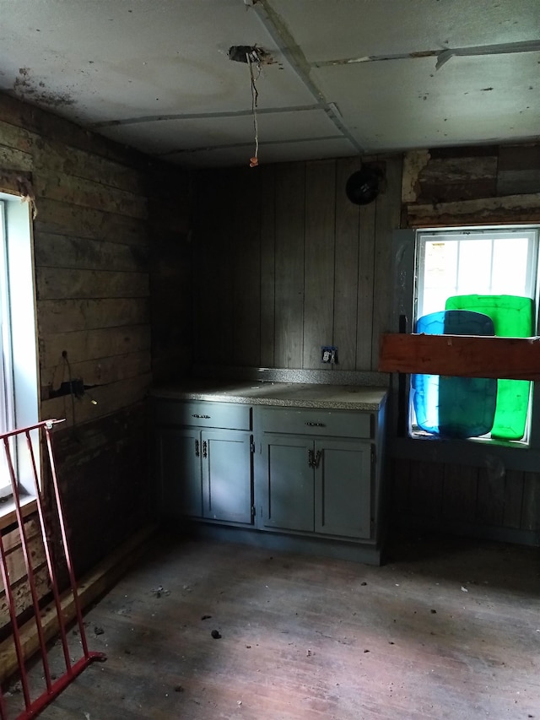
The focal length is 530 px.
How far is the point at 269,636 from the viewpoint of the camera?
238cm

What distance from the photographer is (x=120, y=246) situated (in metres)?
2.97

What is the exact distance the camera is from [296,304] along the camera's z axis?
350 cm

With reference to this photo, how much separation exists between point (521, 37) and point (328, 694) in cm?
238

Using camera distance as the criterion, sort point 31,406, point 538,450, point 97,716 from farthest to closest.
point 538,450, point 31,406, point 97,716

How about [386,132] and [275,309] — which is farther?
[275,309]

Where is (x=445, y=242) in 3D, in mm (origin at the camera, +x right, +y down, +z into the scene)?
(1064, -710, 3203)

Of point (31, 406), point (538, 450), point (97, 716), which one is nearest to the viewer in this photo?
point (97, 716)

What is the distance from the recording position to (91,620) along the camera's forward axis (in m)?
2.48

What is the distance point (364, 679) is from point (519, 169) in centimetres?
271

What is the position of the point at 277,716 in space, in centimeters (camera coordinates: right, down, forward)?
(3, 129, 191)

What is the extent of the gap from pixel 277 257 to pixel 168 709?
2547mm

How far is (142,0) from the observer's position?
1444 millimetres

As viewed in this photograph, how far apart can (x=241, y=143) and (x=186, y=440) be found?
175 centimetres

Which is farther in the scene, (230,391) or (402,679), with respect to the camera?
(230,391)

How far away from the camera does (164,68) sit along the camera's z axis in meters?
1.91

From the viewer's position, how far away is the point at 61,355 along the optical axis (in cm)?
254

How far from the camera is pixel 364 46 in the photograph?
1.72 metres

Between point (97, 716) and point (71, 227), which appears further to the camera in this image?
point (71, 227)

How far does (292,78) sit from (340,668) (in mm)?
2337

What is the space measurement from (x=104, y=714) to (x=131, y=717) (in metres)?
0.10

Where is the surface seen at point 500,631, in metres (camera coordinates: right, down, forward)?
(1.05, 1.23, 2.41)

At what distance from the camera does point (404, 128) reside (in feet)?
8.80
